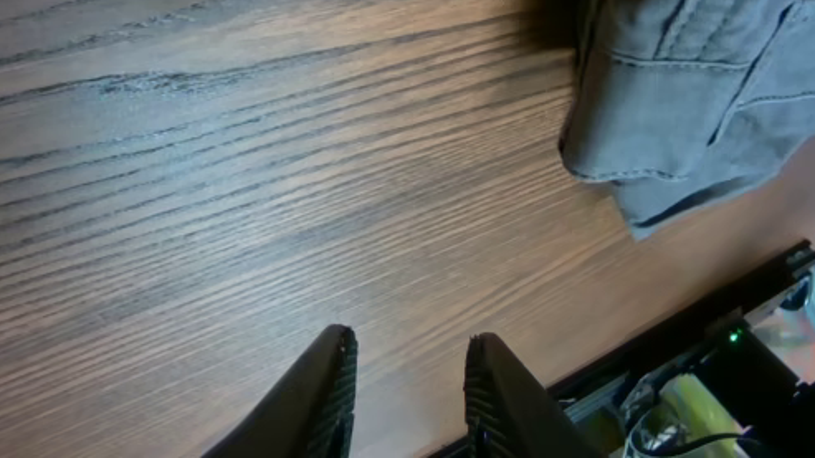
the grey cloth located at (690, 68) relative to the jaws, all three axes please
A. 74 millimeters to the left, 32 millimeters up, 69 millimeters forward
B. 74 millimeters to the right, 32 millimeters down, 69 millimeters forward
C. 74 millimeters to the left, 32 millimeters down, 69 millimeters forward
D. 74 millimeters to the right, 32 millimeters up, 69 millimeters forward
D. 74 millimeters to the right, 32 millimeters up, 69 millimeters forward
